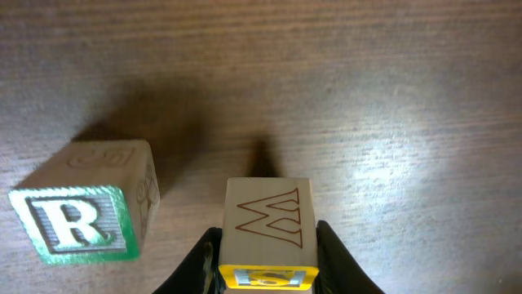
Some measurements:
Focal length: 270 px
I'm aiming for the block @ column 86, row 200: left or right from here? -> left
